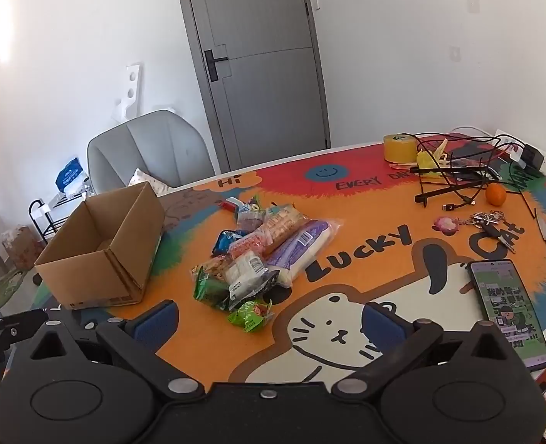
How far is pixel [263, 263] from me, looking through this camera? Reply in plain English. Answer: Pixel [263, 263] lies at roughly 35.7 cm from the camera.
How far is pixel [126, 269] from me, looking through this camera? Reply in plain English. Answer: Pixel [126, 269] lies at roughly 32.6 cm from the camera.
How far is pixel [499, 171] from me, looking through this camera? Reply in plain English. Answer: Pixel [499, 171] lies at roughly 49.2 cm from the camera.
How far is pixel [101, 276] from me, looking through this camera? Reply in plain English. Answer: Pixel [101, 276] lies at roughly 31.5 cm from the camera.
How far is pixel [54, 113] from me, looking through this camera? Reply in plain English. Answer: Pixel [54, 113] lies at roughly 156.1 cm from the camera.
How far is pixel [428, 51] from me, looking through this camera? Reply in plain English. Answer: Pixel [428, 51] lies at roughly 78.5 cm from the camera.
